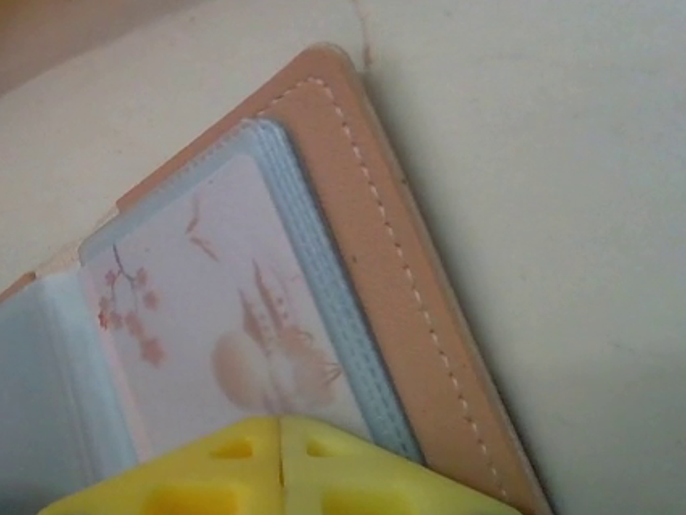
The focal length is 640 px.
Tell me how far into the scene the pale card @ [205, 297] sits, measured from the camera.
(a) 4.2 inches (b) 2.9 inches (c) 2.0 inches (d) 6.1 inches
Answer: a
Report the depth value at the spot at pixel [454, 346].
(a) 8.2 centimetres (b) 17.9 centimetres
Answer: a
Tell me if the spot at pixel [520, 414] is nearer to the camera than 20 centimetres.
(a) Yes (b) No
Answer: a
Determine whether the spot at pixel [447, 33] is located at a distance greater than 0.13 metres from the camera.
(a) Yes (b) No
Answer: b
